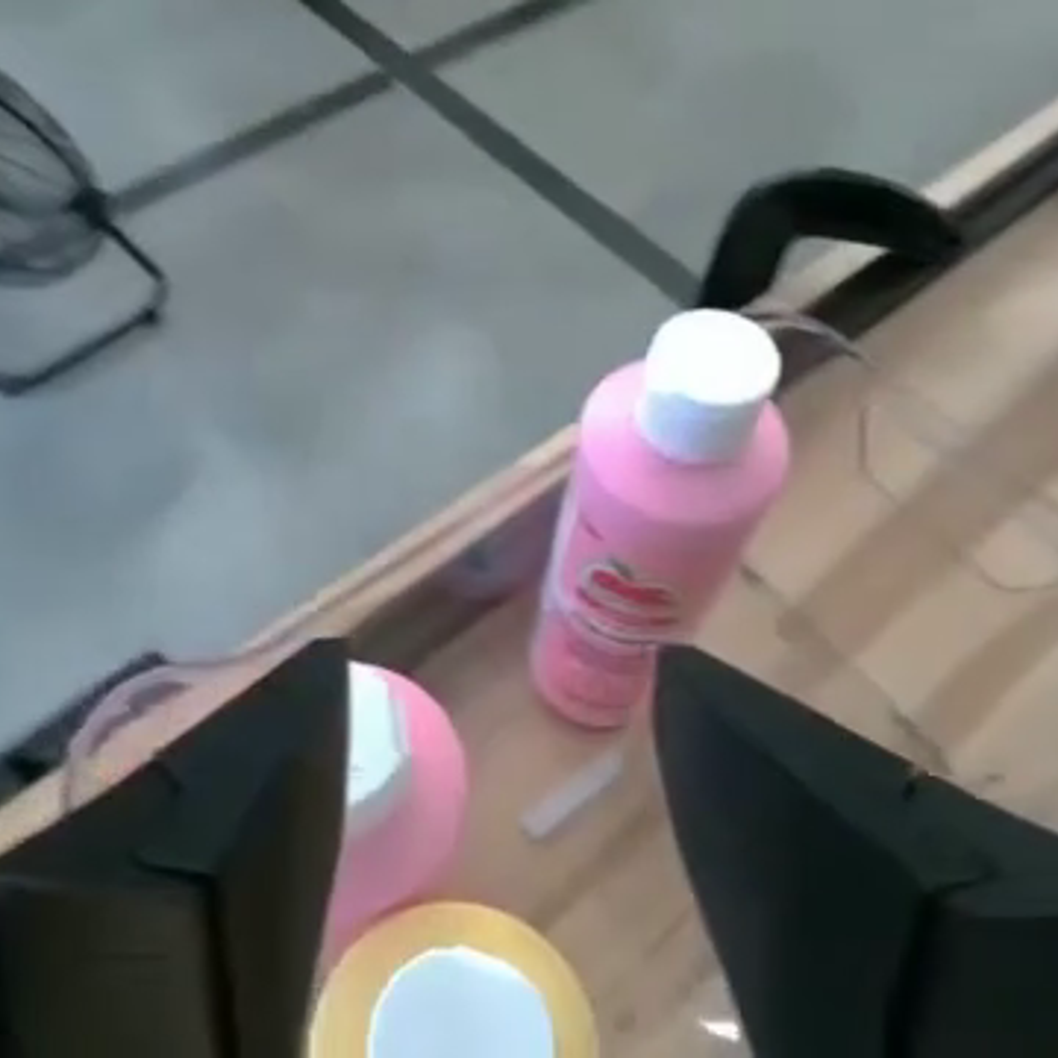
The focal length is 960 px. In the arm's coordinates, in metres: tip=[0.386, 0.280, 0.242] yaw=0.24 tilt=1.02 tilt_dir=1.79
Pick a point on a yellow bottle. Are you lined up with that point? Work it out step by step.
Yellow bottle: pixel (451, 997)
Going straight down, the gripper lands at: (463, 907)
Offset right in the picture ≈ -0.004 m
Offset up in the picture ≈ -0.020 m
Picture right, in the arm's axes = (cos(yaw), sin(yaw)) = (cos(0.24), sin(0.24)) = (0.971, 0.238)
Picture up, in the arm's axes = (-sin(yaw), cos(yaw)) = (-0.238, 0.971)
Move = offset right × picture right + offset up × picture up = -0.004 × (0.971, 0.238) + (-0.020) × (-0.238, 0.971) = (0.001, -0.020) m
Target = tip + move = (0.386, 0.280) + (0.001, -0.020) = (0.387, 0.260) m
Length of the move = √(0.001² + (-0.020)²) = 0.02002 m
Lined up (within 0.02 m)? 0.02002 ≥ 0.02, so no
